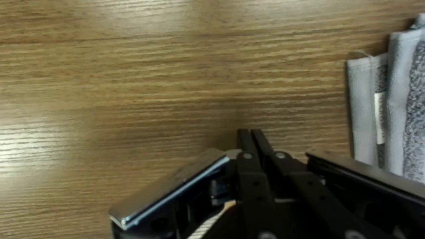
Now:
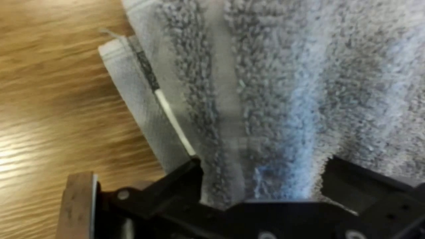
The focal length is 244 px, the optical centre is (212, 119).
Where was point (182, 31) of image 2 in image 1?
out of view
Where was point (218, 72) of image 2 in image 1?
out of view
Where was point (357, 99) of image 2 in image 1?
out of view
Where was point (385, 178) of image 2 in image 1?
on the gripper
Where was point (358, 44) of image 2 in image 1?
out of view
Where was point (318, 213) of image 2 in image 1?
on the gripper
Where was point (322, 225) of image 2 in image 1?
on the gripper
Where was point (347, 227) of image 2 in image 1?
on the gripper
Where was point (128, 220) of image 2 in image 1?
on the gripper
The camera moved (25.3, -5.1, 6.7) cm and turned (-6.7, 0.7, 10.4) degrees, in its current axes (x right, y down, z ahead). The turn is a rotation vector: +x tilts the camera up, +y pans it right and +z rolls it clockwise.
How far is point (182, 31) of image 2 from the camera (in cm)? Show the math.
In image 1: out of view, so can't triangulate
Depth by eye ≈ 11.4 cm
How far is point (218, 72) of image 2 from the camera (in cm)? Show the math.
In image 1: out of view, so can't triangulate
Depth by eye ≈ 11.9 cm
